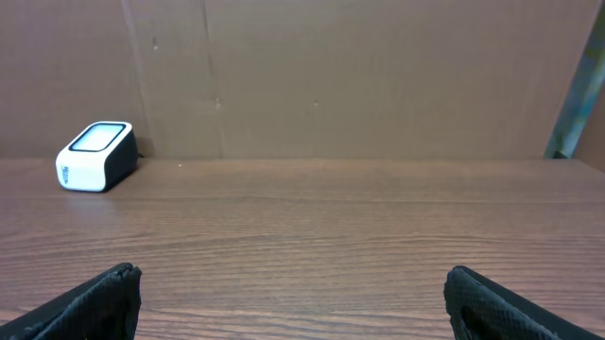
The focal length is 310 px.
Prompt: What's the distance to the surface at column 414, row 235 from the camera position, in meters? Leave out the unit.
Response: 0.405

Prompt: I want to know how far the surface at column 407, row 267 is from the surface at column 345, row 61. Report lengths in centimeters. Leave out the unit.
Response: 37.4

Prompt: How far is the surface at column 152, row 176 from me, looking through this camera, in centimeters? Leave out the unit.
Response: 57.5

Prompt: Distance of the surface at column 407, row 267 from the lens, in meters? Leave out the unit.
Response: 0.353

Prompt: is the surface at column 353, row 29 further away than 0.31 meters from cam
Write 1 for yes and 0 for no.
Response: 1

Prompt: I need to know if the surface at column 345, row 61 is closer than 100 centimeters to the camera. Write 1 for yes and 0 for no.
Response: 1

